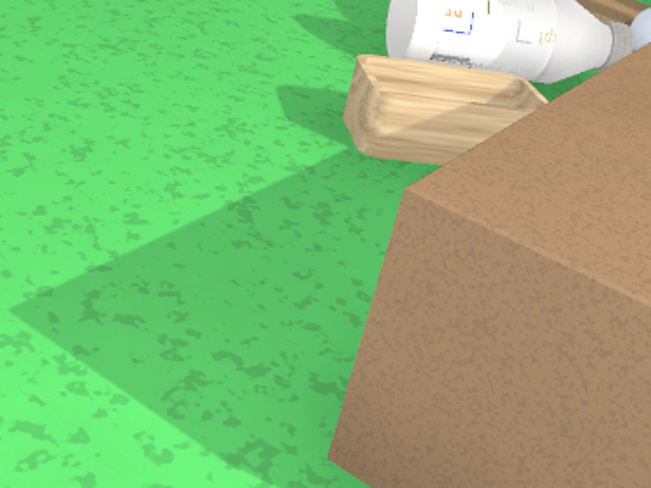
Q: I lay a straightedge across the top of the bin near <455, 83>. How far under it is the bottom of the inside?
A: 27 mm
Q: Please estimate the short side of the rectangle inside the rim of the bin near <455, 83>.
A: 41 mm
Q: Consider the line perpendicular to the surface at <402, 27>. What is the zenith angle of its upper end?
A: 90 degrees
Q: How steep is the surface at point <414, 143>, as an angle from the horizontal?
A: 90 degrees
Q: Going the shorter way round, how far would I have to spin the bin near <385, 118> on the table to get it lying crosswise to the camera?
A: 11 degrees
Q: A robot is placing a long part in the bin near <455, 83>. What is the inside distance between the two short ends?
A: 81 mm
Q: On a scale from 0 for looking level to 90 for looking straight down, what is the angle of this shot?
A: 30 degrees
